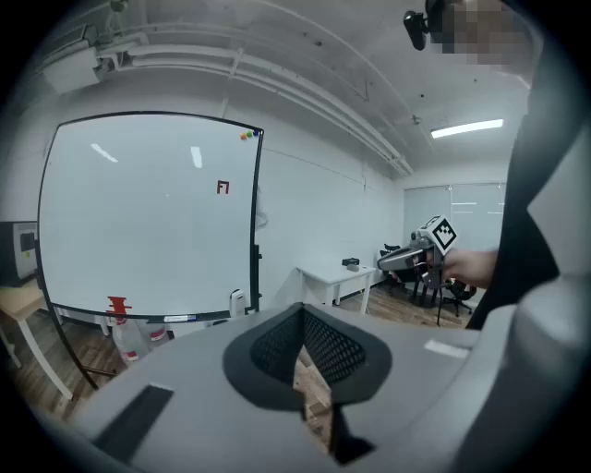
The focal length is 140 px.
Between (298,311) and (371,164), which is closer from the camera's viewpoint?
(298,311)

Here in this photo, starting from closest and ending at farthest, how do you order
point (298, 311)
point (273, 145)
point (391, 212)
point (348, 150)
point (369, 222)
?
point (298, 311) → point (273, 145) → point (348, 150) → point (369, 222) → point (391, 212)

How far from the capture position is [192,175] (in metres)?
0.465

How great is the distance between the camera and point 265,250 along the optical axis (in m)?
1.590

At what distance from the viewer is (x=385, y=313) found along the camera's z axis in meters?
1.857

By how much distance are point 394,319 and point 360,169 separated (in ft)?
8.856

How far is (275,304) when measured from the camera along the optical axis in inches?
66.23

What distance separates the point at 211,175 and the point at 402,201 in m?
4.005

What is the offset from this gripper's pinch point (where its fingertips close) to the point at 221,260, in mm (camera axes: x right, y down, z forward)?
(-337, 55, 447)

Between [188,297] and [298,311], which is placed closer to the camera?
[298,311]

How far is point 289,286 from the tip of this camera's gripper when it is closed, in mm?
1774

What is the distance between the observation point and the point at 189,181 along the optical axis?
18.21 inches

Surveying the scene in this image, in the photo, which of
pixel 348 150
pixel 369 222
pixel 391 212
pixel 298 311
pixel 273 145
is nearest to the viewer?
pixel 298 311

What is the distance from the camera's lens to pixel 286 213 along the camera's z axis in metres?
1.710

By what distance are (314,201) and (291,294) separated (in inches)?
51.53

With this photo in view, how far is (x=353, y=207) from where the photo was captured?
7.685 ft

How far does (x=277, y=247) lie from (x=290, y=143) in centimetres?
139.5

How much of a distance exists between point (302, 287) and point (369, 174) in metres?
2.620

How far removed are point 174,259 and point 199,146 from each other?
0.482 m

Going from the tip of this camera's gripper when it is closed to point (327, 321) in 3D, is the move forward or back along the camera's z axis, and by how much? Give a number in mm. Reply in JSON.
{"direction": "back", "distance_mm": 30}

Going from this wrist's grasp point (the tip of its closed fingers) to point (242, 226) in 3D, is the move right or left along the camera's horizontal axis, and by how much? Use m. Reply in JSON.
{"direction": "left", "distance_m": 0.252}

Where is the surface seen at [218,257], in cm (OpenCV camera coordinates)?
(-33.8, 9.1, 54.9)

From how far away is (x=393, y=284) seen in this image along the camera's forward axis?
2756 mm

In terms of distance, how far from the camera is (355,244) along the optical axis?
2402 mm

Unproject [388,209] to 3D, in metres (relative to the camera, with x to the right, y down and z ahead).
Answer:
(2.212, -0.652, 3.006)

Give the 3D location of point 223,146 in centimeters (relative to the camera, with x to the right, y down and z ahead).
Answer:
(-32.8, -39.8, 51.3)

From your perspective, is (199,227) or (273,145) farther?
(273,145)
